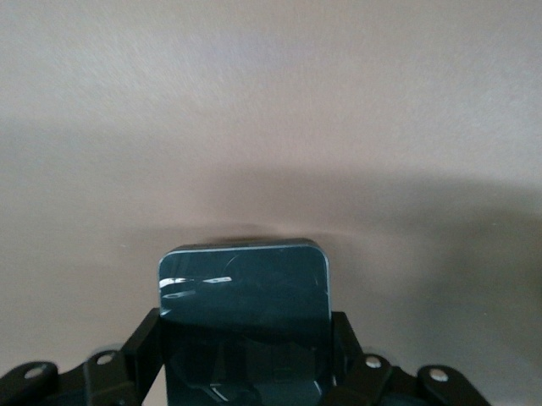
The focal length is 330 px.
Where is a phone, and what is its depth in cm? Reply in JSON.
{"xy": [246, 308], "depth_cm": 13.9}
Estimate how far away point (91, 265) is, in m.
0.18
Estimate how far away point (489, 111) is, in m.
0.16
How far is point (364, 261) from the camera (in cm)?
18.2
